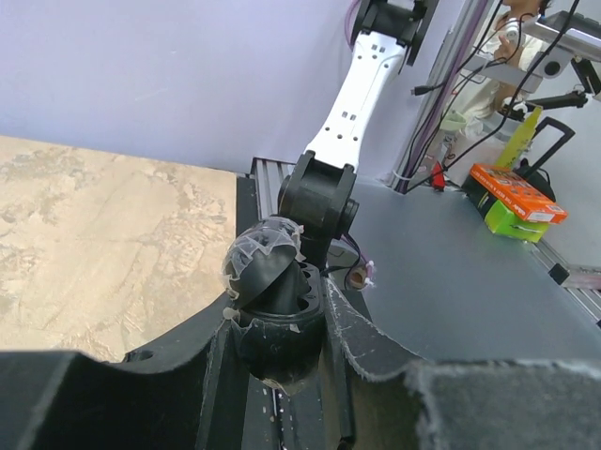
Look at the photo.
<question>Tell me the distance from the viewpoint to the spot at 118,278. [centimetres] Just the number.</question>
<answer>40.4</answer>
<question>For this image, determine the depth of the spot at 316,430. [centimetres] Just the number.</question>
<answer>32.2</answer>
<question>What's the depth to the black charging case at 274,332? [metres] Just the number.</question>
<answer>0.094</answer>
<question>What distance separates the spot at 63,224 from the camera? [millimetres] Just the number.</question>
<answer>449</answer>
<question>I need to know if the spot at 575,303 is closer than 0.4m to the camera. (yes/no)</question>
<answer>no</answer>
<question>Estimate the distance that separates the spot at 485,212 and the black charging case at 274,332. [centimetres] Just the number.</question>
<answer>75.8</answer>
